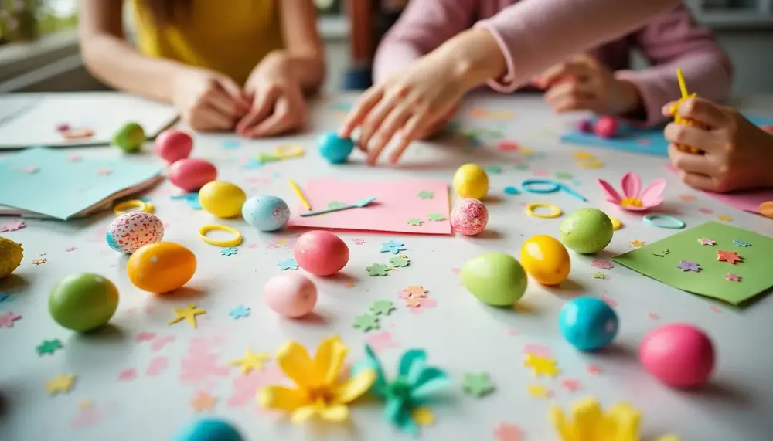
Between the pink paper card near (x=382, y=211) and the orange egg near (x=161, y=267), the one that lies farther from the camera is the pink paper card.
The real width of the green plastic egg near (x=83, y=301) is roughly 0.047 meters.
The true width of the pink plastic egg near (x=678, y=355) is 0.046 meters.
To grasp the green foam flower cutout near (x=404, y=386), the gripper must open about 0.047 meters.
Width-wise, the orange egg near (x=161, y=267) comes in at 0.052 meters.
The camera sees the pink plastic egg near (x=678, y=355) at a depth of 0.450 meters.
